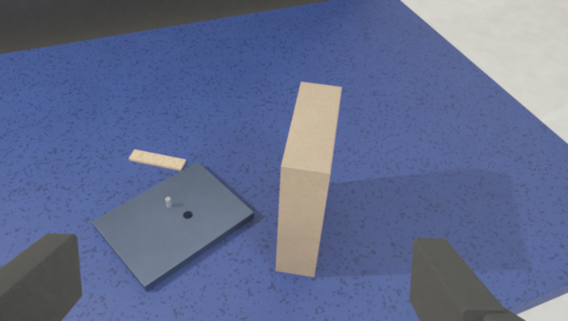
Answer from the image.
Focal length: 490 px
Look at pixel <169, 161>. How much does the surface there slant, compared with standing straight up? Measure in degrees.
90

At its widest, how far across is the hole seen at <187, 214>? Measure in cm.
1

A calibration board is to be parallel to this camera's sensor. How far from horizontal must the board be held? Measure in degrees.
45

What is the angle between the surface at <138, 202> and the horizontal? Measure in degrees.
0

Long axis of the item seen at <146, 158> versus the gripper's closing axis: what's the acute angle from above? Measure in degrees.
13

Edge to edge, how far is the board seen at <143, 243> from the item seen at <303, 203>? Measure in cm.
4

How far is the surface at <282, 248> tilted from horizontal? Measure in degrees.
90

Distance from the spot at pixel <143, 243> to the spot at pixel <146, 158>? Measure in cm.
13

